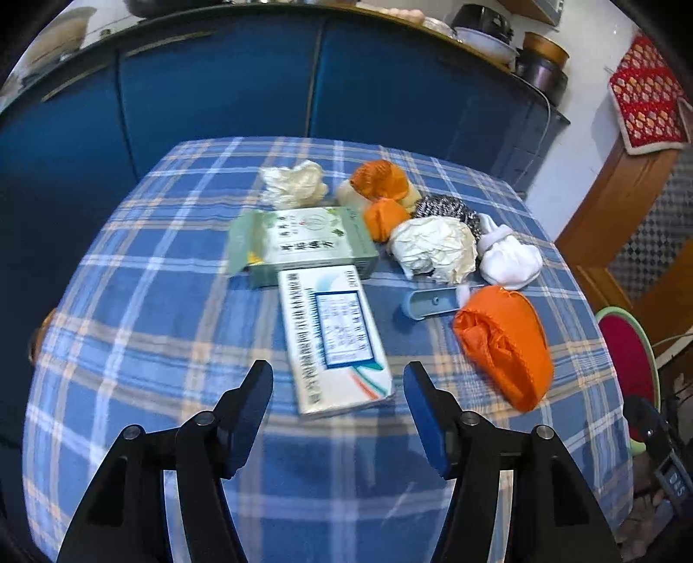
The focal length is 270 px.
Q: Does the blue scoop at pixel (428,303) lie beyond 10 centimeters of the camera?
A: Yes
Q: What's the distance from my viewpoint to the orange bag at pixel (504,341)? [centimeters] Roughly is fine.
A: 14 centimeters
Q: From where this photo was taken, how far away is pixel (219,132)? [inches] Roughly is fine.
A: 16 inches
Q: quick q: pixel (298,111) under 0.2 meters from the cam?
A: No
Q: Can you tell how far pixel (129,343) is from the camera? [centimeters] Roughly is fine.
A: 14 centimeters
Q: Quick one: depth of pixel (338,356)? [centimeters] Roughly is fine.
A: 14 centimeters
